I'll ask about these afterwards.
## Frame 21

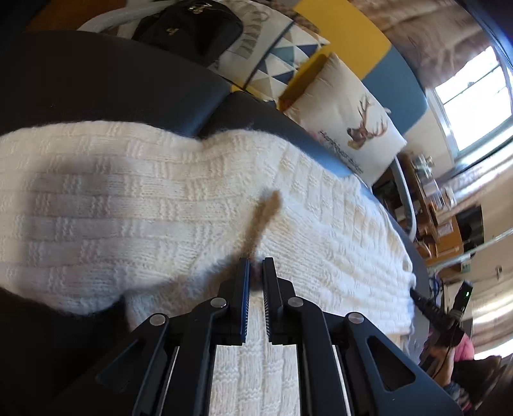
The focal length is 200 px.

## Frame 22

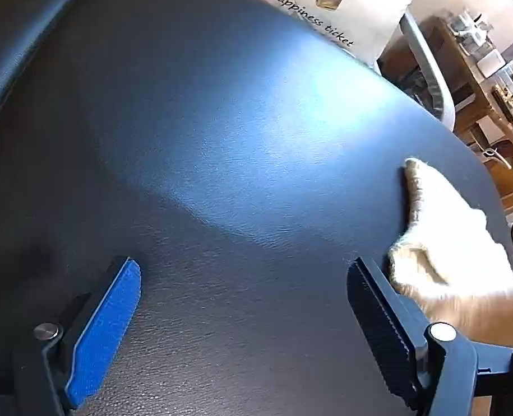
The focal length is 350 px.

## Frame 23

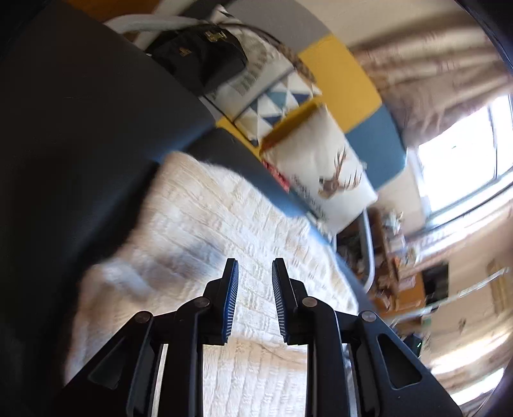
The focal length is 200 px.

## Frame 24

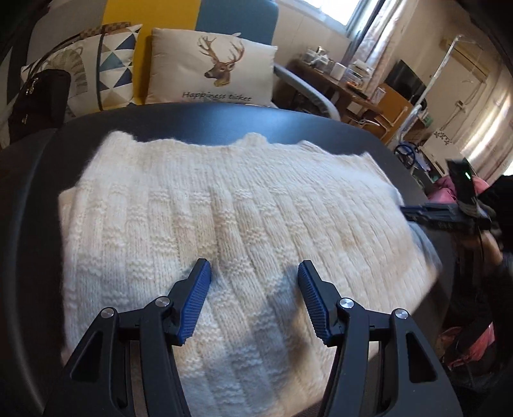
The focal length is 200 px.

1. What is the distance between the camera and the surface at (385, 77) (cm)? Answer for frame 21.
roughly 51.4 centimetres
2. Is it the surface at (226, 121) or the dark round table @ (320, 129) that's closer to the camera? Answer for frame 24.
the surface at (226, 121)
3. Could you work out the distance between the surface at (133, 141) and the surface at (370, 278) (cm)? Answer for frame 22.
roughly 18.8 centimetres
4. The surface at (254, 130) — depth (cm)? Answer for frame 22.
roughly 29.7 centimetres
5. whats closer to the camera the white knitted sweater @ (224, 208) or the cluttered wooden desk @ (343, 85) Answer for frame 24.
the white knitted sweater
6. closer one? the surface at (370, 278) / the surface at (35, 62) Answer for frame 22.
the surface at (370, 278)
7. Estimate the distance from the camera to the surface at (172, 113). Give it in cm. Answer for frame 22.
roughly 25.6 centimetres
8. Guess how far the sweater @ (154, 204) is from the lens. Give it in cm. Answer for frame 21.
roughly 10.7 centimetres
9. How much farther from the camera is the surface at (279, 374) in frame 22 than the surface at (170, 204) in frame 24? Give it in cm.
8.3 centimetres
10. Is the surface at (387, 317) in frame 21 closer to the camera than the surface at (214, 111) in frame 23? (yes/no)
yes
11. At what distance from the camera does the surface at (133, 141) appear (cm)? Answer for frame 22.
roughly 22.9 centimetres
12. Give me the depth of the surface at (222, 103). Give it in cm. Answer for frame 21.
roughly 20.5 centimetres
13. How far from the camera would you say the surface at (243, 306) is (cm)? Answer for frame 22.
roughly 22.7 centimetres
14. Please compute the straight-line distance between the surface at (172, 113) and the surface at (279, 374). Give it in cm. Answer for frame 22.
roughly 20.9 centimetres
